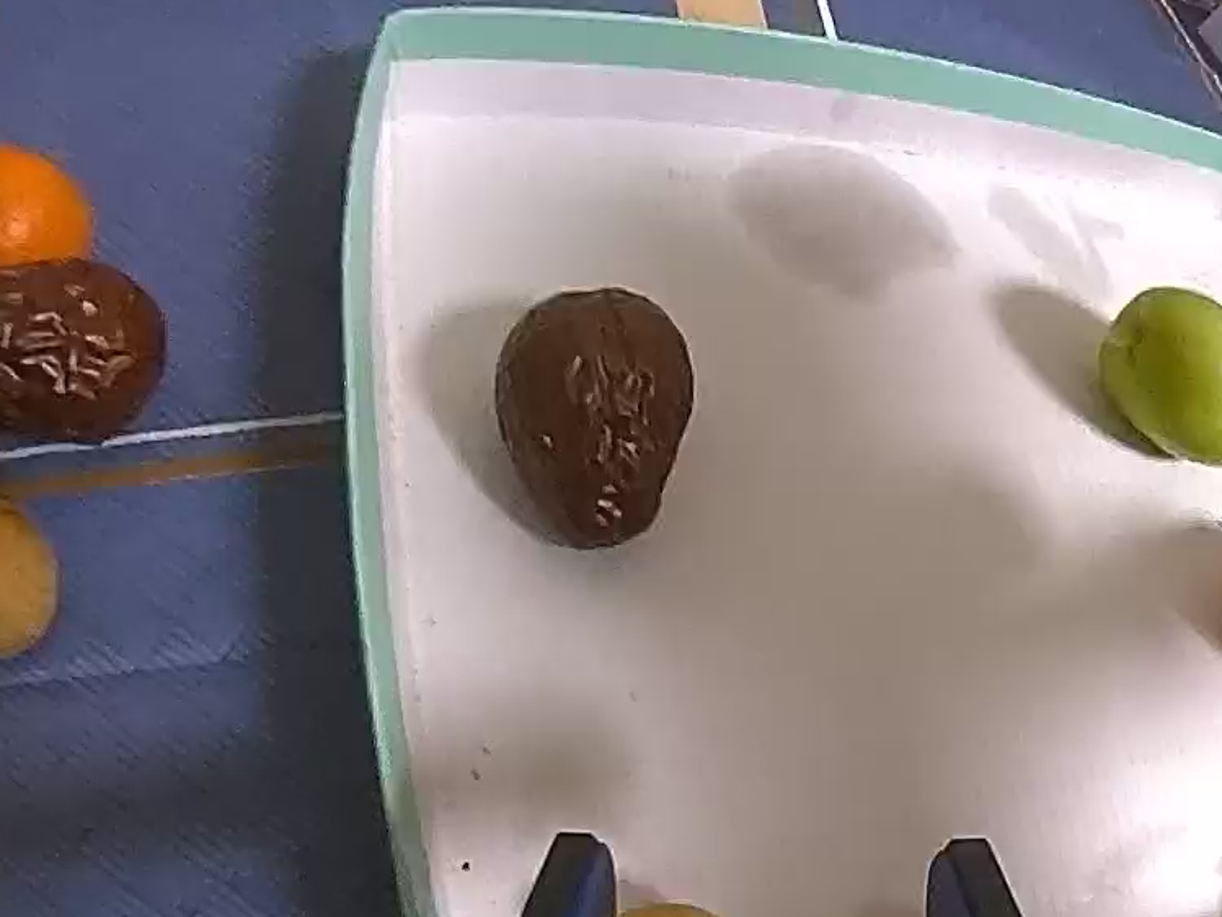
> Which way do you tap the orange at 5,203, left or right in this view, to open the gap between it and the green fruit at 1183,364?
A: right B: left
B
> If this camera image were flipped horizontally once, which side of the rough round brownish fruit at 594,364 would the orange at 5,203 be on: left or right?
A: left B: right
B
> If this photo were rotated a full 360 degrees, would the green fruit at 1183,364 end up to the left or right of the rough round brownish fruit at 594,364?
A: right B: left
A
